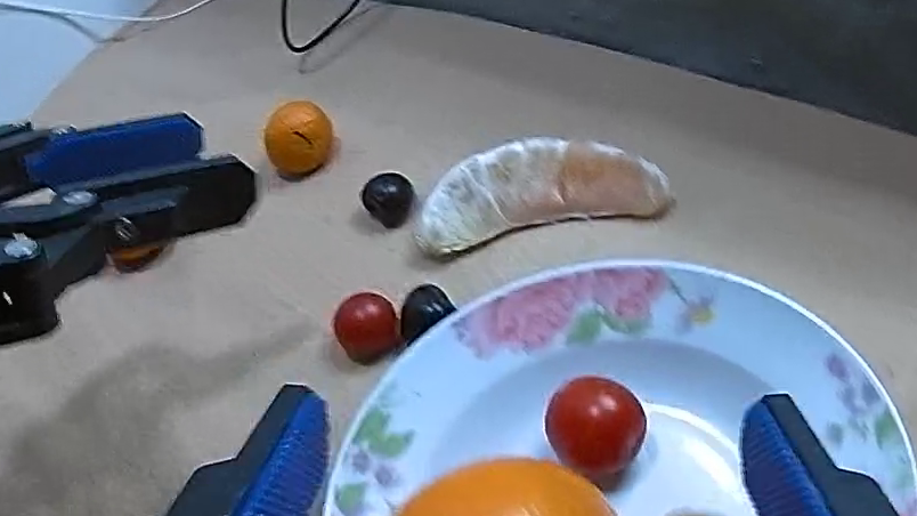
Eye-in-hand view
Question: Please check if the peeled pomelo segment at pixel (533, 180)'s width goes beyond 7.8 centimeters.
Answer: no

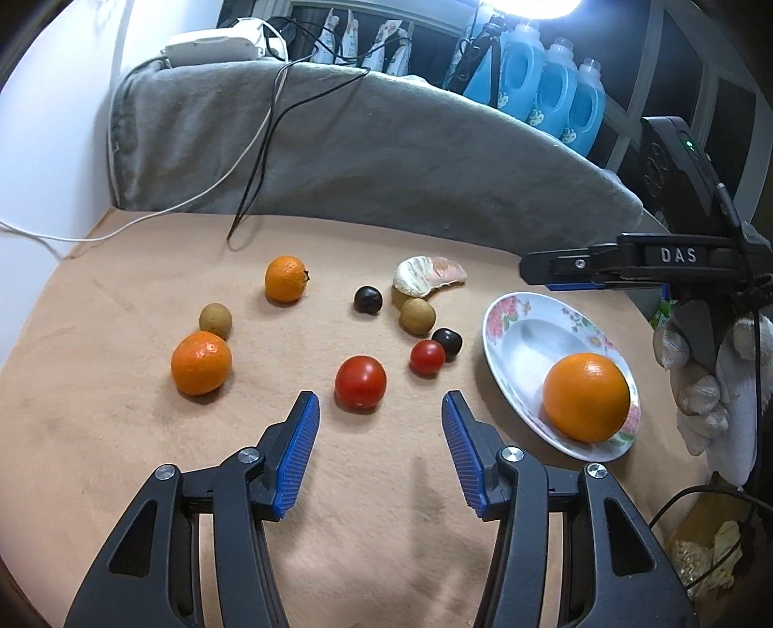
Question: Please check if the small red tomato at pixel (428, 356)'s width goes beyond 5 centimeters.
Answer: no

